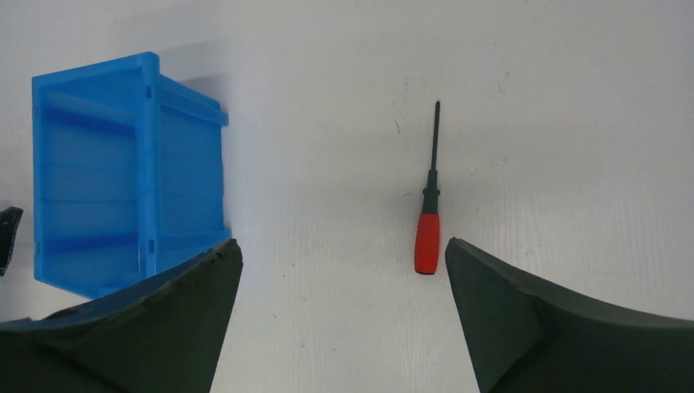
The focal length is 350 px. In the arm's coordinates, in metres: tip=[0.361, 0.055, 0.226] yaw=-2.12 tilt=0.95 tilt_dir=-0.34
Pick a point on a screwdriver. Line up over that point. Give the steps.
Screwdriver: pixel (427, 225)
Going straight down, the gripper lands at: (408, 225)
Error right in the image ≈ 0.020 m
Error up in the image ≈ 0.000 m
Image right, in the arm's axes = (cos(yaw), sin(yaw)) = (cos(-2.12), sin(-2.12)) = (-0.522, -0.853)
Image up, in the arm's axes = (-sin(yaw), cos(yaw)) = (0.853, -0.522)
Move = error right × image right + error up × image up = 0.020 × (-0.522, -0.853) + 0.000 × (0.853, -0.522) = (-0.010, -0.017) m
Target = tip + move = (0.361, 0.055) + (-0.010, -0.017) = (0.351, 0.038) m
Distance to move = √((-0.010)² + (-0.017)²) = 0.01972 m
Lined up before moving (within 0.02 m)? 0.01972 < 0.02, so yes
